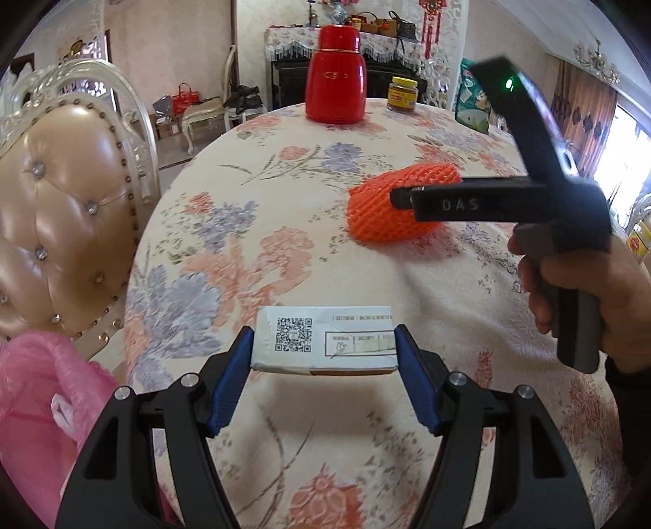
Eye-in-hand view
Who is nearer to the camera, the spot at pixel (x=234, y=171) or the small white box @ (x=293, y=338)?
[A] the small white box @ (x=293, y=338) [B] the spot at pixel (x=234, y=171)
[A] the small white box @ (x=293, y=338)

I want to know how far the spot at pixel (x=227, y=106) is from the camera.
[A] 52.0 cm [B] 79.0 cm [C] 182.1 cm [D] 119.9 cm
[C] 182.1 cm

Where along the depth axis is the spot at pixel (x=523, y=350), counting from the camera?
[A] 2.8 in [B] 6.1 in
[B] 6.1 in

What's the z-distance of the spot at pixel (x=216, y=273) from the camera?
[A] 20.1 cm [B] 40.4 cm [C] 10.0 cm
[A] 20.1 cm

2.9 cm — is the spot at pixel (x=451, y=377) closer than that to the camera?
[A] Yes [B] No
[B] No

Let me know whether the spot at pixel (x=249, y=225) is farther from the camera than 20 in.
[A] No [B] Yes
[A] No

